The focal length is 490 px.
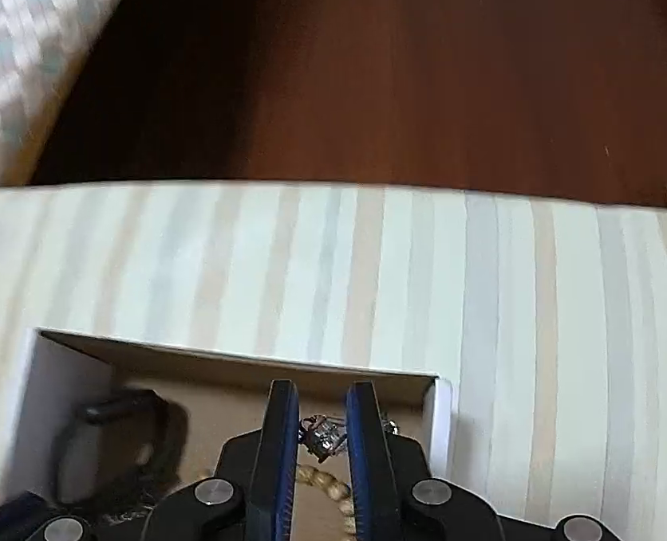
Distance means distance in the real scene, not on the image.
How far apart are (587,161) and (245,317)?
2.405ft

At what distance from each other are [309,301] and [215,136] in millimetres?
709

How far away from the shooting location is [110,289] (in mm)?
275

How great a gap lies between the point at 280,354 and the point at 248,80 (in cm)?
81.1

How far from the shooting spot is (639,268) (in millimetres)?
236

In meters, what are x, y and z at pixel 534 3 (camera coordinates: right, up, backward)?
(0.456, 0.602, -0.926)

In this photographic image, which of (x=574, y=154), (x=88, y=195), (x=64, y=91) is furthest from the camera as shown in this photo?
(x=574, y=154)

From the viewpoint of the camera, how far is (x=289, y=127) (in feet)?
2.826

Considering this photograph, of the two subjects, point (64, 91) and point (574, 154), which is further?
point (574, 154)

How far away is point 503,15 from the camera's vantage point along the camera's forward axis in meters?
0.918

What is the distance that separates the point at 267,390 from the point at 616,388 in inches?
6.93

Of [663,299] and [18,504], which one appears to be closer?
[18,504]

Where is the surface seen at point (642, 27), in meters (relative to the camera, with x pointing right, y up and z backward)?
(0.721, 0.562, -0.872)

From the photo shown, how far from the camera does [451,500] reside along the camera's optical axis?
0.072 m

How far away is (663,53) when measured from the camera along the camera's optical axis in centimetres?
83.6

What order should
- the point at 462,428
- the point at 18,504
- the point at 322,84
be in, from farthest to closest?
the point at 322,84 > the point at 462,428 > the point at 18,504

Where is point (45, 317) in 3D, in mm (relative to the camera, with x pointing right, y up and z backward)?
(-183, -30, -275)

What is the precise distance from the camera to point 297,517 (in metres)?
0.213

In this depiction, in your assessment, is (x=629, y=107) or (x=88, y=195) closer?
(x=88, y=195)

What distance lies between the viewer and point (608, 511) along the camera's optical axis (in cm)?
19.2

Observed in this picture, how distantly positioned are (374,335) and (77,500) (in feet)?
0.573

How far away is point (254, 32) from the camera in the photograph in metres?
0.986

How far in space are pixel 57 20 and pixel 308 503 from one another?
1.728 ft
